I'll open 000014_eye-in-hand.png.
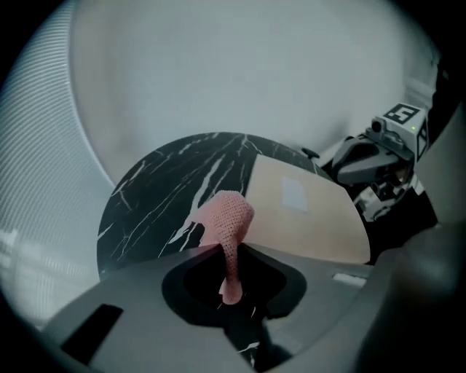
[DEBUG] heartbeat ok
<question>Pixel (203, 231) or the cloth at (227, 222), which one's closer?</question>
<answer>The cloth at (227, 222), I think.</answer>
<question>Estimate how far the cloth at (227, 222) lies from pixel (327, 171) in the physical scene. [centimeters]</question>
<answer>Just about 122.8 cm.</answer>
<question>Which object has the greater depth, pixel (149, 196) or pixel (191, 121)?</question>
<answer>That would be pixel (191, 121).</answer>
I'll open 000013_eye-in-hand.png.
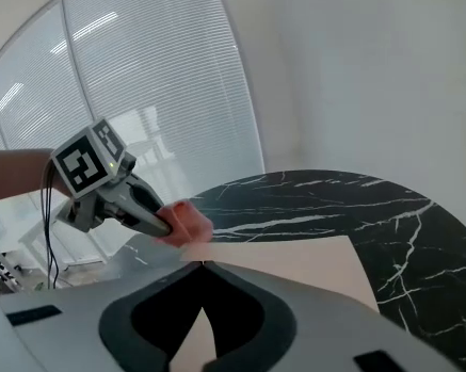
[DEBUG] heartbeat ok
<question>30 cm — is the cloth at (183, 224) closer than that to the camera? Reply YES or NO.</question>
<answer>YES</answer>
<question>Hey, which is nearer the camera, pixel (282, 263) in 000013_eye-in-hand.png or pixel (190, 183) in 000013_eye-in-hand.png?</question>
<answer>That's pixel (282, 263) in 000013_eye-in-hand.png.</answer>
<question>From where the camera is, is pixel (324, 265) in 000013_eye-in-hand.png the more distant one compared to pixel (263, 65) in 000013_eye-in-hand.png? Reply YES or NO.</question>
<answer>NO</answer>
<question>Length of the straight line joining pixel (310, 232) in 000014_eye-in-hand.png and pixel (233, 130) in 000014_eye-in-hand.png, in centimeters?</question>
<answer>Just about 77.2 cm.</answer>
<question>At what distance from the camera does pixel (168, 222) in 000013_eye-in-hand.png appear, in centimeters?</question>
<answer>Around 23.2 cm.</answer>
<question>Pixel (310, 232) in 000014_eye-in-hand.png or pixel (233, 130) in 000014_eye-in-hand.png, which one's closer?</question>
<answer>Pixel (310, 232) in 000014_eye-in-hand.png.</answer>
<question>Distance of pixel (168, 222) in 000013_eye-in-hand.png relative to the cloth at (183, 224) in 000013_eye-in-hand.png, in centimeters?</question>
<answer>That's roughly 2.4 cm.</answer>
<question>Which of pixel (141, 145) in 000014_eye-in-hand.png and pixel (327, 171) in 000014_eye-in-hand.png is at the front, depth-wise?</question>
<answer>Pixel (141, 145) in 000014_eye-in-hand.png is the nearer one.</answer>
